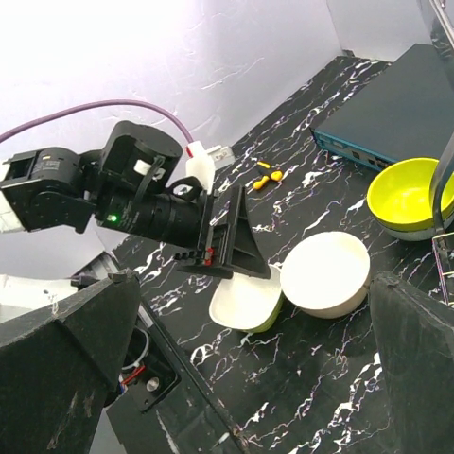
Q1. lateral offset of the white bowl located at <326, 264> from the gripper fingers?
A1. Right by 82 mm

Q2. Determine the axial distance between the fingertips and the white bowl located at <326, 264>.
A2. About 235 mm

